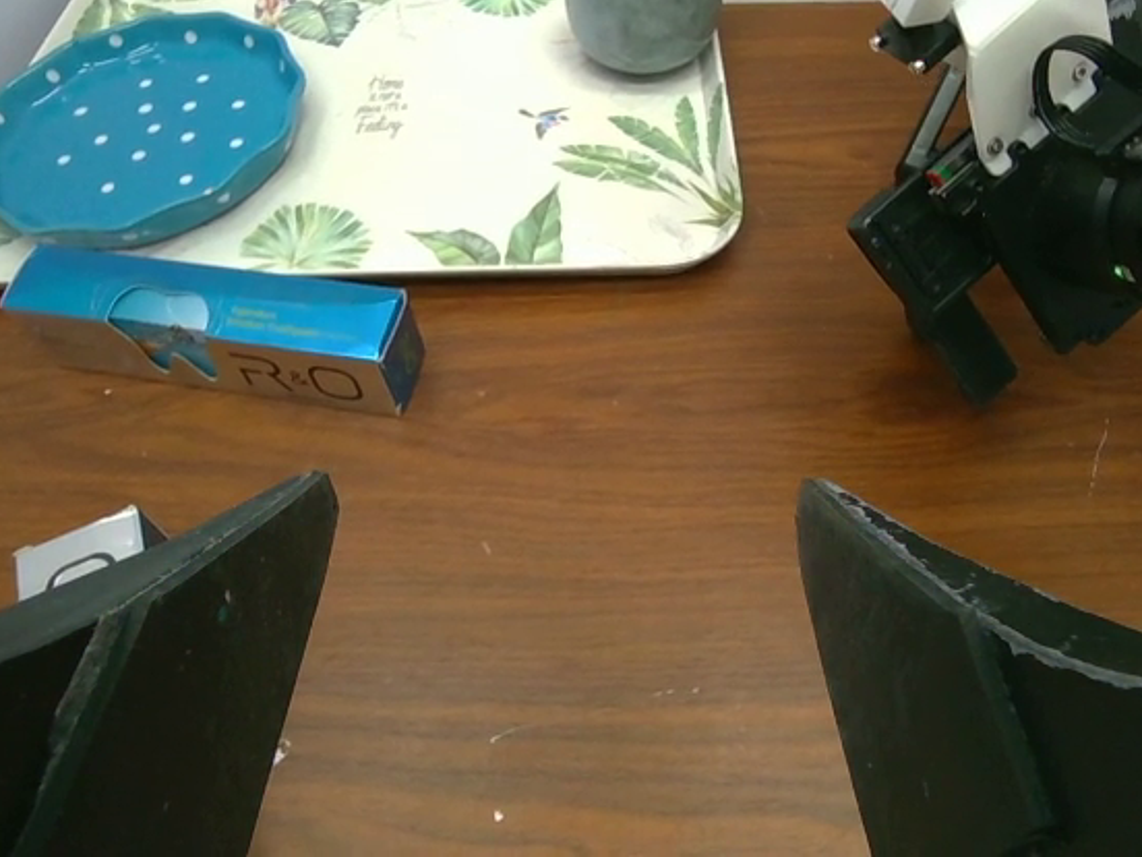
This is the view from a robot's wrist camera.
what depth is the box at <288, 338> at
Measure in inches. Approximately 13.9 inches.
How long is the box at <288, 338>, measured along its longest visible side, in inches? Approximately 7.7 inches.
